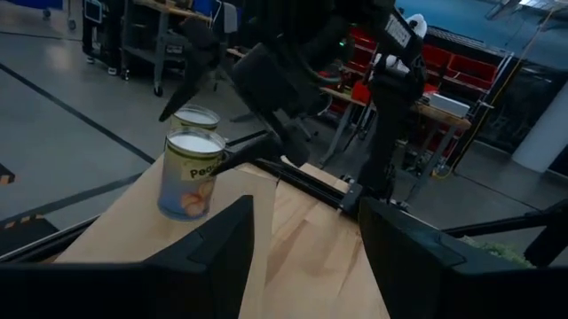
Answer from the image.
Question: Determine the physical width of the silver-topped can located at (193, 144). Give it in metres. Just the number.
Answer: 0.061

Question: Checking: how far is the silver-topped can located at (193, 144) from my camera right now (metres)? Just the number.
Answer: 0.324

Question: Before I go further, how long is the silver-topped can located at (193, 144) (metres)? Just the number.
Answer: 0.112

